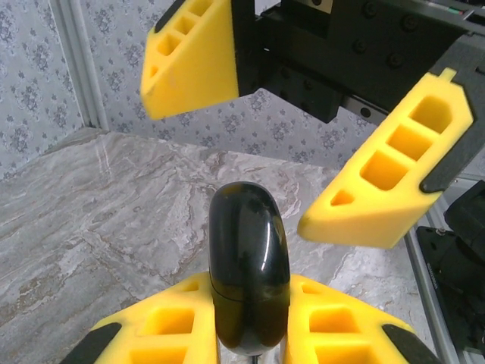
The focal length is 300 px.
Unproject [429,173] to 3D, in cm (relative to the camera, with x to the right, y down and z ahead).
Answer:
(5.2, -0.3, 8.3)

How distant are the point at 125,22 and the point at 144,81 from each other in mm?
613

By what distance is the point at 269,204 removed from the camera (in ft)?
0.26

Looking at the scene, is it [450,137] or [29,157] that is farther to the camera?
[29,157]

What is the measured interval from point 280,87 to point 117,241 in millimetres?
364

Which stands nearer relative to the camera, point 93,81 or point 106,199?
point 106,199

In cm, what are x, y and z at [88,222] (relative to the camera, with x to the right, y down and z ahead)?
(-24.8, 6.3, 46.3)

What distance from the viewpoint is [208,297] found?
7.3 cm

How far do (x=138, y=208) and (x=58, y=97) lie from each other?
14.59 inches

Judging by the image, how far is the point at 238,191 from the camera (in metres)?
0.08

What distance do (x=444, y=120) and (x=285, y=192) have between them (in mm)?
470

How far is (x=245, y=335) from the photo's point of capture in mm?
71

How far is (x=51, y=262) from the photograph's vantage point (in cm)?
39.9

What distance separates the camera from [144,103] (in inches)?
5.09

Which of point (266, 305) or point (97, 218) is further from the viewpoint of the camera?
point (97, 218)

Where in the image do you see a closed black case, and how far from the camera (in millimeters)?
(248, 258), 68 millimeters

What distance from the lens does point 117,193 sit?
0.53 metres

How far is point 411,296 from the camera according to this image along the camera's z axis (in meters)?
0.39
